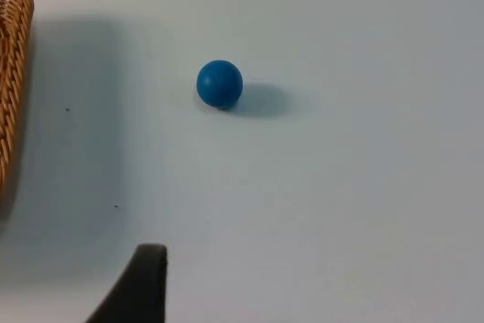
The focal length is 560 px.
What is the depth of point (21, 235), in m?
0.439
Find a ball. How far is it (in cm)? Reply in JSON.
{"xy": [219, 82], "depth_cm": 48.8}
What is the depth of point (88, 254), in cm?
42.6
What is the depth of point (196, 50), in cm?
57.4
